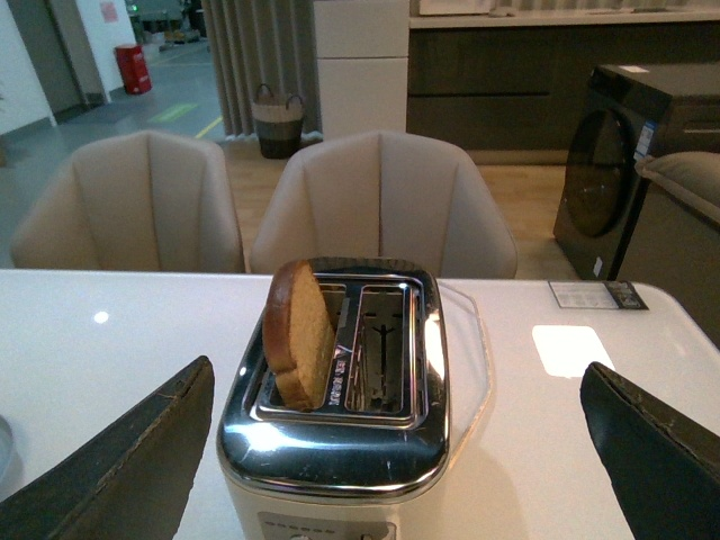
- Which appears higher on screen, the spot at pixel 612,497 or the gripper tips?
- The gripper tips.
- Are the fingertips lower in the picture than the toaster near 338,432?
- No.
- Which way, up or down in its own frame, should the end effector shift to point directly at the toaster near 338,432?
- Down.
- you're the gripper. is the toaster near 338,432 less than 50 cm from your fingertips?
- Yes.
